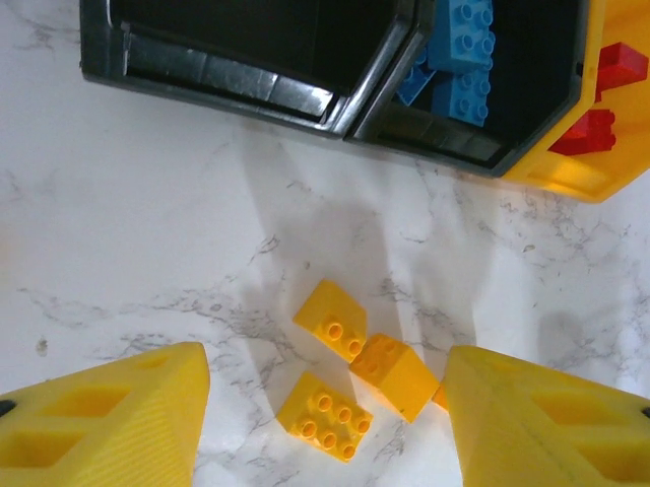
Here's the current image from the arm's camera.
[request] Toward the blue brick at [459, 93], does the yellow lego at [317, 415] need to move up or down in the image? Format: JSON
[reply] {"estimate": "up"}
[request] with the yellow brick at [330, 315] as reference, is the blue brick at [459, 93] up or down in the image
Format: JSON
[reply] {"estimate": "up"}
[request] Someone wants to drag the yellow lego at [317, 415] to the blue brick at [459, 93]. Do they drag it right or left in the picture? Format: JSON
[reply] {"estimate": "right"}
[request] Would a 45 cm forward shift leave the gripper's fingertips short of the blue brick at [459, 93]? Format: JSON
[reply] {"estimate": false}
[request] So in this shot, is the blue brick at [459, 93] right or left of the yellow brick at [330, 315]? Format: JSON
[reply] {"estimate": "right"}
